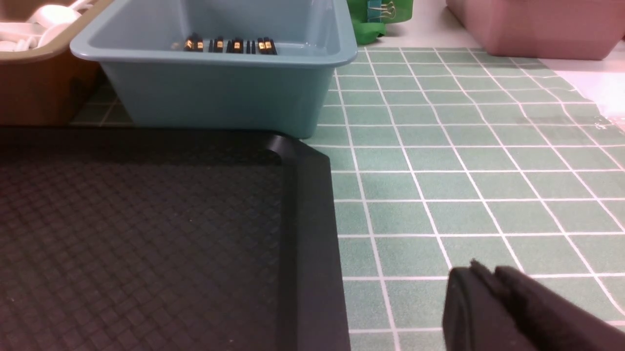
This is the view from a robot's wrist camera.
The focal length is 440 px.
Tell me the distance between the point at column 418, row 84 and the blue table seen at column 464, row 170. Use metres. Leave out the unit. 0.164
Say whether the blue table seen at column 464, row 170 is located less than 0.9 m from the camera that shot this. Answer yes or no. yes
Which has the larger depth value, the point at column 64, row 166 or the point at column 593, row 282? point at column 64, row 166
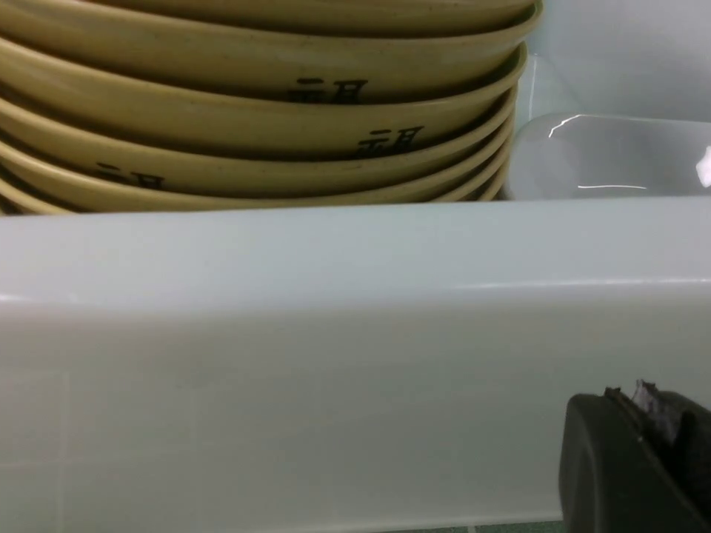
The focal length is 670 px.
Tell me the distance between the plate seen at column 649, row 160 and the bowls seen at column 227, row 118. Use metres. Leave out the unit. 0.223
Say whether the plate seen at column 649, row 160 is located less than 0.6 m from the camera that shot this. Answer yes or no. yes
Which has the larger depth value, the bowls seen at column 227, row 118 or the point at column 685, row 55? point at column 685, row 55
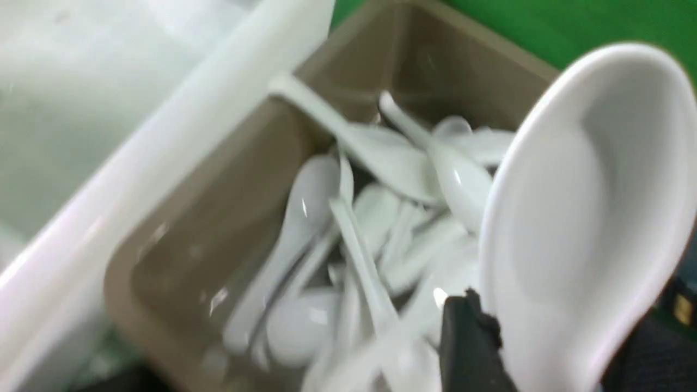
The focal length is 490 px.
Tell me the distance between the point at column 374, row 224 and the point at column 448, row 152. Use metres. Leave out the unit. 0.077
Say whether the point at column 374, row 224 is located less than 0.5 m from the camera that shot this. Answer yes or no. yes
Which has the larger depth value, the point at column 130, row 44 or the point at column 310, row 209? point at column 130, row 44
